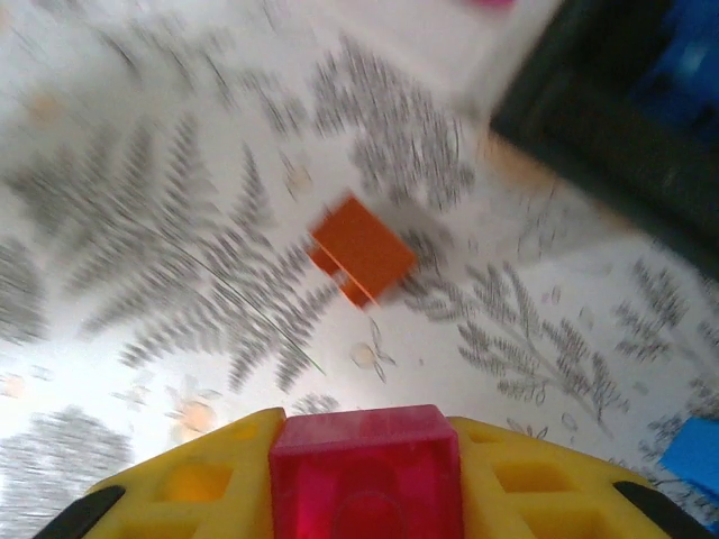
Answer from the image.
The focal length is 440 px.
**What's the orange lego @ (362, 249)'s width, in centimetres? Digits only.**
3.2

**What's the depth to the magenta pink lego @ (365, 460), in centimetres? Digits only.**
7.0

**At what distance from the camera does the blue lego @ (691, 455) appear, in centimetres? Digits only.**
13.6

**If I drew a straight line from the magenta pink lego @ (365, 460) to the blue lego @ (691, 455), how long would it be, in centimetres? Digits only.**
12.5

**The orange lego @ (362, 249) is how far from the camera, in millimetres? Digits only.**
137

